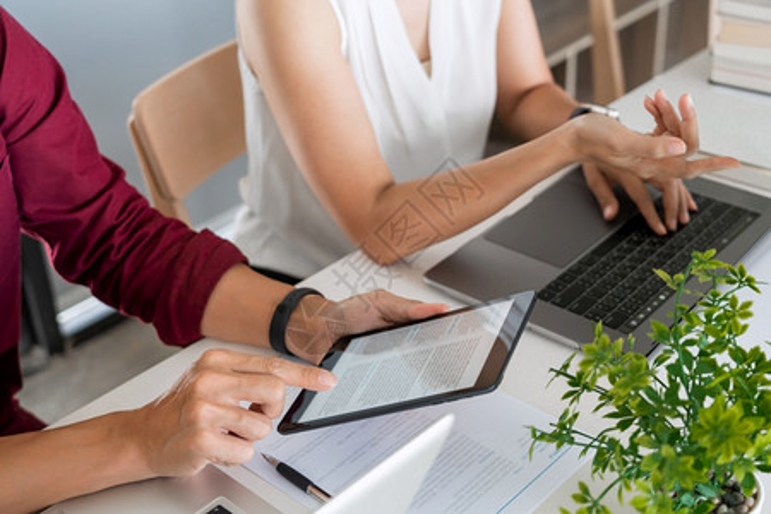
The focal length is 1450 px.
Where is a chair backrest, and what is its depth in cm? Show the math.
Pixel: (189, 127)
Opposite edges: (155, 206), (227, 43)
Apparent span = sqrt((227 - 155)^2 + (206 - 43)^2) = 178 px
Real span: about 20.6 cm
Distance from the camera = focal length * real span / apparent span = 1450 * 20.6 / 178 = 167.8 cm
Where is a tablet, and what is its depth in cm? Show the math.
Pixel: (415, 364)
Opposite edges: (278, 425), (531, 309)
Apparent span = sqrt((531 - 278)^2 + (425 - 309)^2) = 278 px
Real span: about 22.9 cm
Distance from the camera = focal length * real span / apparent span = 1450 * 22.9 / 278 = 119.4 cm
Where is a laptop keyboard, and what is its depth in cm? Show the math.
Pixel: (634, 262)
Opposite edges: (562, 307), (746, 209)
Apparent span = sqrt((746 - 562)^2 + (307 - 209)^2) = 208 px
Real span: about 19.4 cm
Distance from the camera = focal length * real span / apparent span = 1450 * 19.4 / 208 = 135.2 cm
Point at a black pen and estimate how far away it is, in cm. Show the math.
Pixel: (298, 478)
Opposite edges: (262, 454), (328, 501)
Apparent span = sqrt((328 - 262)^2 + (501 - 454)^2) = 81 px
Real span: about 6.3 cm
Distance from the camera = focal length * real span / apparent span = 1450 * 6.3 / 81 = 112.8 cm
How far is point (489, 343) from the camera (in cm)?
118.5
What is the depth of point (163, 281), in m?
1.369
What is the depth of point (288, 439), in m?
1.191
